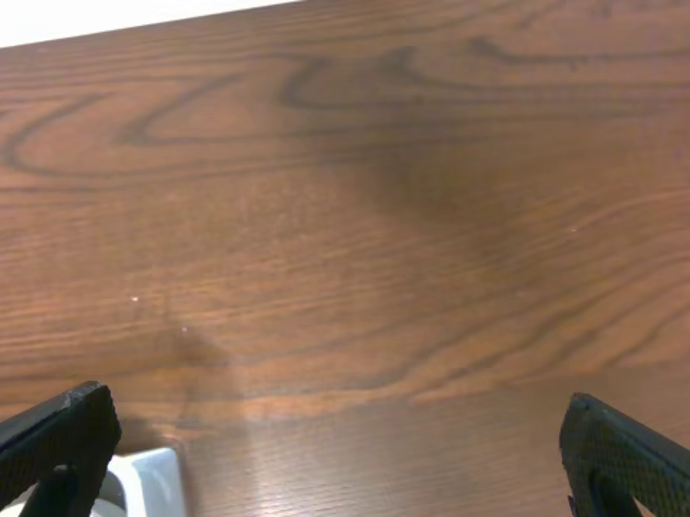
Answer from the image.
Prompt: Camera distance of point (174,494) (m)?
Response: Approximately 0.324m

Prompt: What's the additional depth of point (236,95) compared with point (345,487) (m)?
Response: Approximately 0.062m

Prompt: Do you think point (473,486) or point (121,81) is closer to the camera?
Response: Point (473,486)

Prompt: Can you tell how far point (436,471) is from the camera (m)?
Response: Approximately 0.327m

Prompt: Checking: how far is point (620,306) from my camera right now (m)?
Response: Approximately 0.350m

